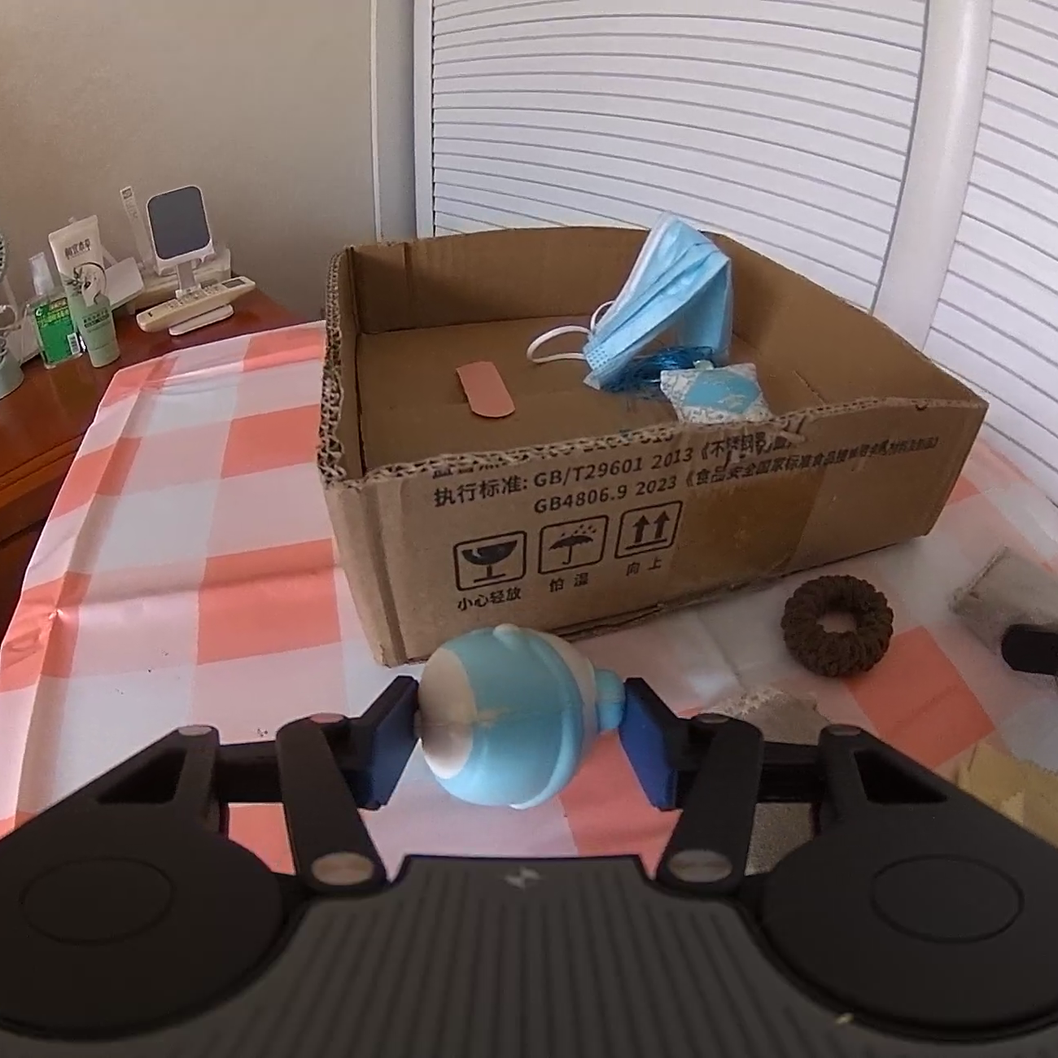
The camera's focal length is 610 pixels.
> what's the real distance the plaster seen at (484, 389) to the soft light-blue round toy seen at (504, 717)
Approx. 19.9 cm
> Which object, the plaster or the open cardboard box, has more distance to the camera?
The plaster
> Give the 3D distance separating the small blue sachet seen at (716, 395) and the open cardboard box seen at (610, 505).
Approx. 11.4 cm
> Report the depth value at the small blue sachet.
Approx. 25.0 cm
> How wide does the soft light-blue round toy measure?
Approx. 4.3 cm
